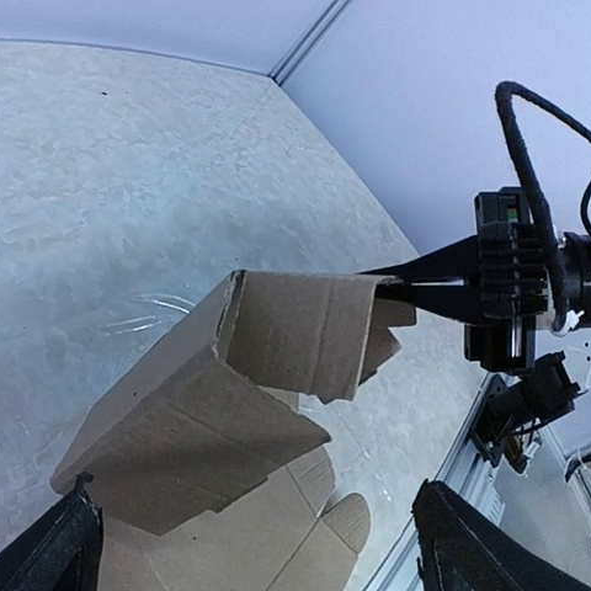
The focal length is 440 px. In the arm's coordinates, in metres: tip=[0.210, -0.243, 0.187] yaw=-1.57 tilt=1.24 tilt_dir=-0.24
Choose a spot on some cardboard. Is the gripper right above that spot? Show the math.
Cardboard: at (188, 431)
Going straight down, the gripper lands at: (84, 556)
Error right in the image ~ -0.005 m (measured parallel to the ground, though from here the point appears right of the landing spot)
Error up in the image ~ 0.030 m
Image right, in the arm's axes = (cos(yaw), sin(yaw)) = (cos(-1.57), sin(-1.57)) = (0.001, -1.000)
Image up, in the arm's axes = (-sin(yaw), cos(yaw)) = (1.000, 0.001)
Move = error right * image right + error up * image up = -0.005 * (0.001, -1.000) + 0.030 * (1.000, 0.001) = (0.030, 0.005) m
Target = tip + move = (0.210, -0.243) + (0.030, 0.005) = (0.240, -0.238) m
Length of the move = sqrt(0.030**2 + 0.005**2) = 0.030 m
Lined up (within 0.02 m)? 0.030 >= 0.02, so no
